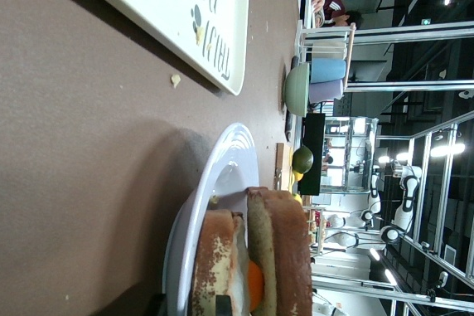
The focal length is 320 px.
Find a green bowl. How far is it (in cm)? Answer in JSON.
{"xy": [297, 79], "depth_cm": 79.5}
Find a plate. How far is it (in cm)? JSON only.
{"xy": [237, 174], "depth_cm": 27.3}
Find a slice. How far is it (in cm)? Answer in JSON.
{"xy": [278, 228], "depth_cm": 17.7}
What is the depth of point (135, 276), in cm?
17.7
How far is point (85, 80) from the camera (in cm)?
12.6
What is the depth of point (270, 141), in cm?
66.7
